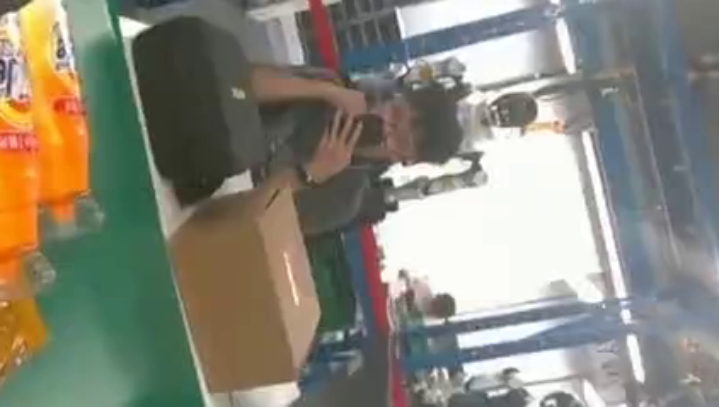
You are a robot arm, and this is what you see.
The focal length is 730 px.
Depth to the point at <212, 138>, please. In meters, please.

0.904

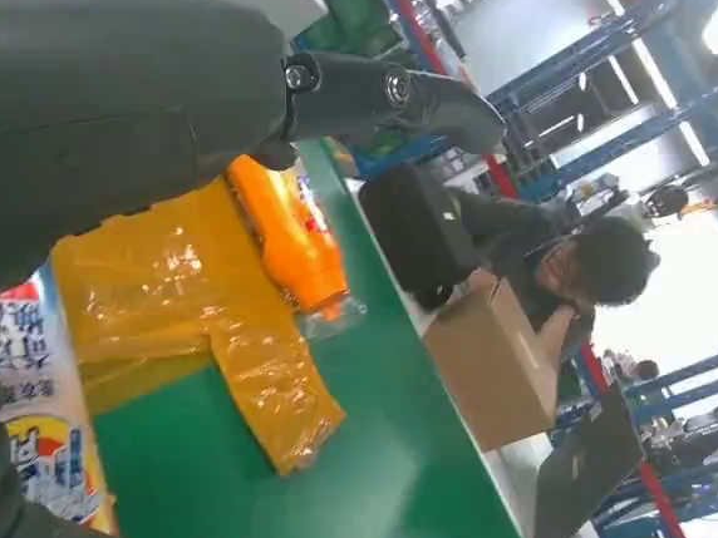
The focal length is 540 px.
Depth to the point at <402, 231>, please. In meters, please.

0.866

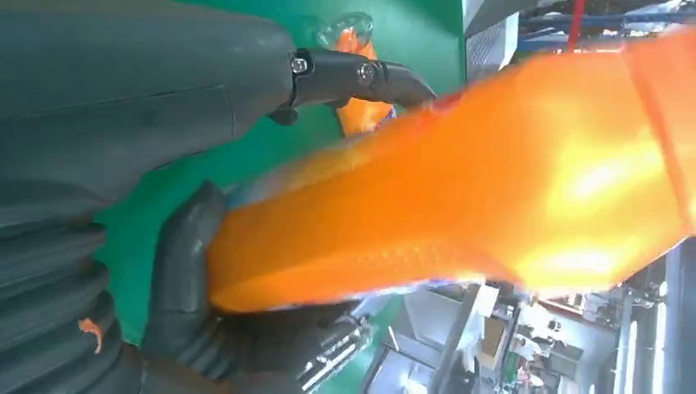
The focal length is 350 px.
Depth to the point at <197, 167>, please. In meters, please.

0.298

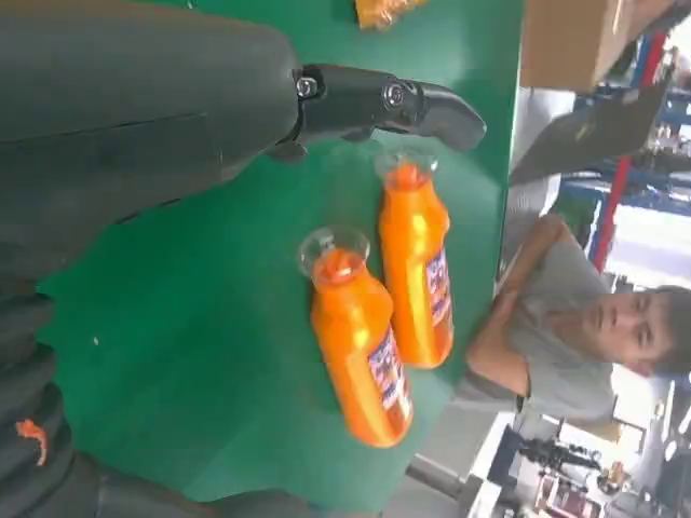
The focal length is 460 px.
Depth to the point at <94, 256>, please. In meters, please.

0.253

